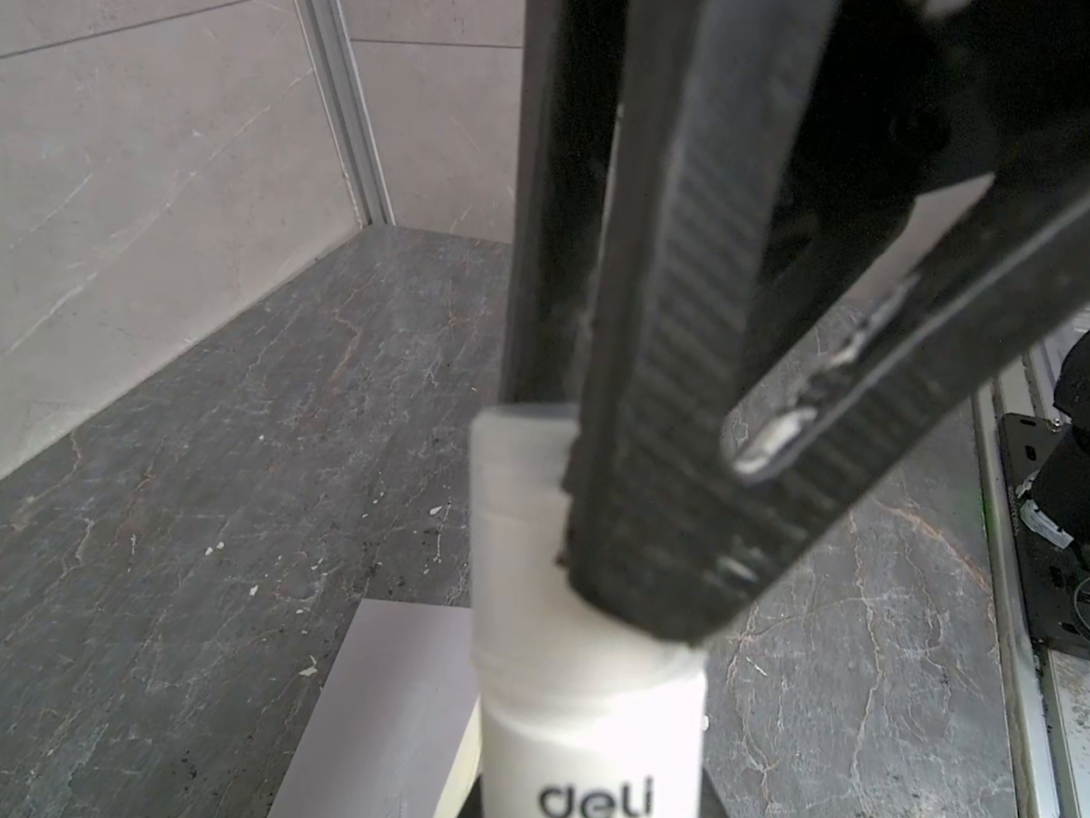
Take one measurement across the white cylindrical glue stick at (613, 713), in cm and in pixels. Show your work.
Real size: about 2.3 cm
Edges: (481, 716), (702, 711)
Size in pixels = sqrt((702 - 481)^2 + (716 - 711)^2) = 221 px
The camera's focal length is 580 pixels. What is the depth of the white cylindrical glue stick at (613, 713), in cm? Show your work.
Depth = focal length * real size / size in pixels = 580 * 2.3 / 221 = 6.0 cm
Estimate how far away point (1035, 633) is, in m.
0.33
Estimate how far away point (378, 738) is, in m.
0.30
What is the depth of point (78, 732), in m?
0.31
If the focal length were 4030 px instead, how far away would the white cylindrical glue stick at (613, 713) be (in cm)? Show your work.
Depth = focal length * real size / size in pixels = 4030 * 2.3 / 221 = 41.9 cm
